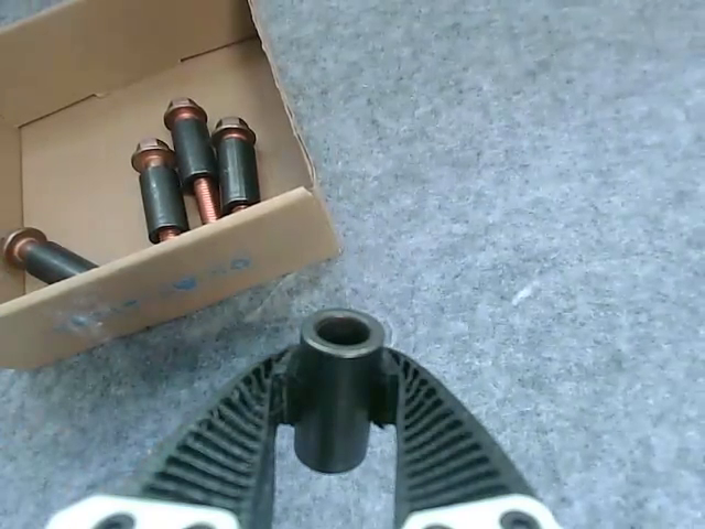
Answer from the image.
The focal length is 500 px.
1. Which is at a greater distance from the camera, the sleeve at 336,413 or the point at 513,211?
the point at 513,211
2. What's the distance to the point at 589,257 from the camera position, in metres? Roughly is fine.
approximately 0.20 m
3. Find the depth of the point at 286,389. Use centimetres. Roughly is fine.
approximately 11 cm
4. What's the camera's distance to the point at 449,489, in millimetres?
approximately 81 mm
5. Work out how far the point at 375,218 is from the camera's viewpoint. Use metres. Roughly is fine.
approximately 0.22 m
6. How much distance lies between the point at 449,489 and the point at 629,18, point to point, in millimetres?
approximately 256 mm
